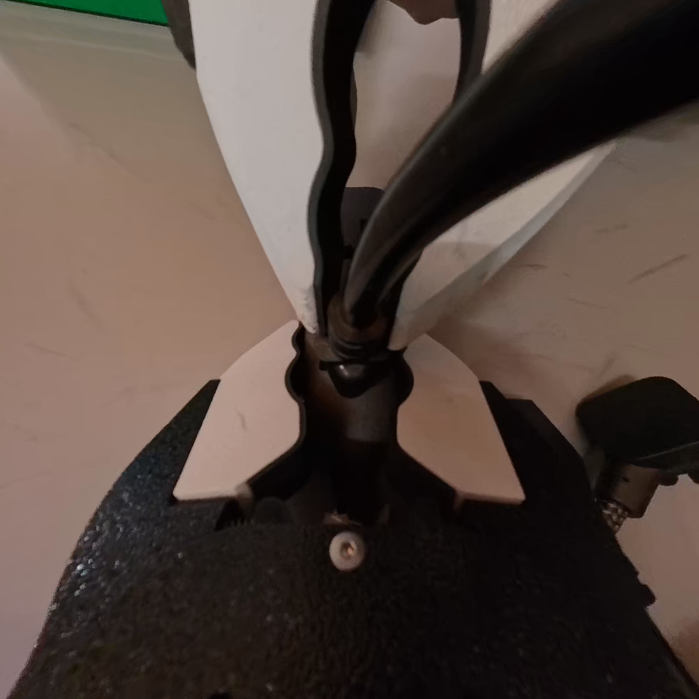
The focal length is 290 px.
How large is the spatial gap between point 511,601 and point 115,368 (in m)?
0.174

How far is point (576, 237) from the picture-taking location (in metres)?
0.156

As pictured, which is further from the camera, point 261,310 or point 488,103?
point 261,310

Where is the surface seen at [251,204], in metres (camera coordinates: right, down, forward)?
(-0.020, -0.030, 0.061)

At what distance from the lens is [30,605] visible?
0.404ft

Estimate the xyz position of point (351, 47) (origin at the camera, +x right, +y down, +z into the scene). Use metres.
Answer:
(0.000, -0.054, 0.052)

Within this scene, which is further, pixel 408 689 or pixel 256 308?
pixel 256 308

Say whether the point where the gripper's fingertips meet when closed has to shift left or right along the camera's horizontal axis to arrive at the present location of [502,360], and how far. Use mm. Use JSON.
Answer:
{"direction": "right", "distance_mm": 75}

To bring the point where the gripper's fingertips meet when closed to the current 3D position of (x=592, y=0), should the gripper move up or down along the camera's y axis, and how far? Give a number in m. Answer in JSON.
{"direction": "up", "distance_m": 0.017}

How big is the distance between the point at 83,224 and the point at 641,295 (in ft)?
0.973

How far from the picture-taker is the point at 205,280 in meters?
0.154

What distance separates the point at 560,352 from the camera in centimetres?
14.4

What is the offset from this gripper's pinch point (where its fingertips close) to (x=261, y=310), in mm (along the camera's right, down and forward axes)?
(-45, -9, 7)

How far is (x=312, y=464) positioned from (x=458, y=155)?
129mm

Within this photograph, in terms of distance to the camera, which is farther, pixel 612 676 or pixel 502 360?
pixel 502 360

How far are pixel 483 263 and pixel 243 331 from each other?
0.121 metres

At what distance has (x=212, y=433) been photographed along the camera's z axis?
0.074 metres

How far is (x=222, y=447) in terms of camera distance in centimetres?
7.1

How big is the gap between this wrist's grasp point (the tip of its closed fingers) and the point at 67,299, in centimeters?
14.6

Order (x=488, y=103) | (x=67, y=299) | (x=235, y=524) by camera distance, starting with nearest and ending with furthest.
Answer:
(x=488, y=103)
(x=235, y=524)
(x=67, y=299)

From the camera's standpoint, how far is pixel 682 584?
4.82 inches

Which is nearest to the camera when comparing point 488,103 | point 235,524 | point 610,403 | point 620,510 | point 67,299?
point 488,103

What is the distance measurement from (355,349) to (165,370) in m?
0.113

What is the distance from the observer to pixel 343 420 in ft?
0.454

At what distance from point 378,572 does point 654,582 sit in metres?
0.158

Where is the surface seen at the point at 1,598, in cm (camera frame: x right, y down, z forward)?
(-14.7, 10.5, 12.4)

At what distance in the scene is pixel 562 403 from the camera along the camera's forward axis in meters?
0.139
